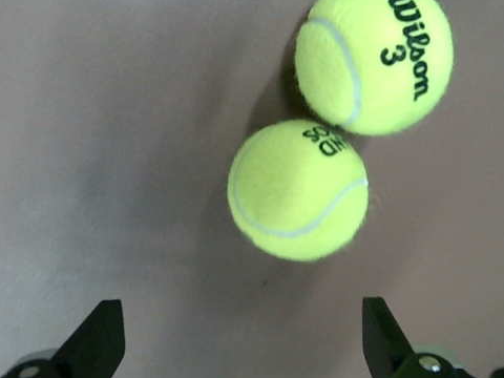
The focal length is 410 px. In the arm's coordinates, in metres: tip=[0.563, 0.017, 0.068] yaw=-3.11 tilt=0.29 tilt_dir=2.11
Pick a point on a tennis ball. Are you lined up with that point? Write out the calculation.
Tennis ball: at (296, 177)
Going straight down, the gripper lands at: (230, 213)
Error right in the image ≈ 0.025 m
Error up in the image ≈ 0.044 m
Image right, in the arm's axes = (cos(yaw), sin(yaw)) = (cos(-3.11), sin(-3.11)) = (-1.000, -0.032)
Image up, in the arm's axes = (-sin(yaw), cos(yaw)) = (0.032, -1.000)
Move = error right × image right + error up × image up = 0.025 × (-1.000, -0.032) + 0.044 × (0.032, -1.000) = (-0.024, -0.045) m
Goal = tip + move = (0.563, 0.017) + (-0.024, -0.045) = (0.539, -0.028) m
Length of the move = √((-0.024)² + (-0.045)²) = 0.051 m
Lined up (within 0.02 m)? 0.051 ≥ 0.02, so no
